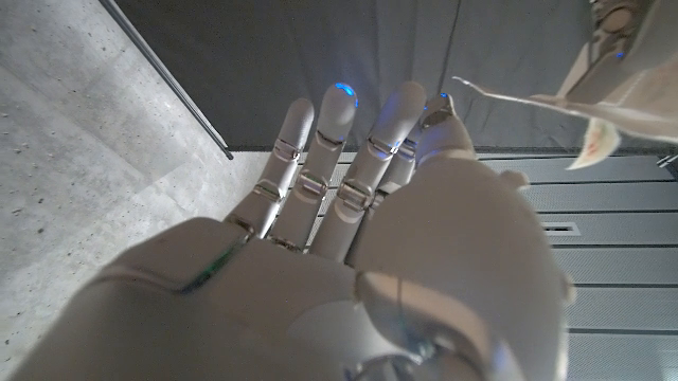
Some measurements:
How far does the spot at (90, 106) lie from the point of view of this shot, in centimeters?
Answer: 57.2 cm
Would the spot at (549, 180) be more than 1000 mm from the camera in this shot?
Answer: Yes
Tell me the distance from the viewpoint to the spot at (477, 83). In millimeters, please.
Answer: 629 mm
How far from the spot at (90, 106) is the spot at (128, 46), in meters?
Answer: 0.212 m
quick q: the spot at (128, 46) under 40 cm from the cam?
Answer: No
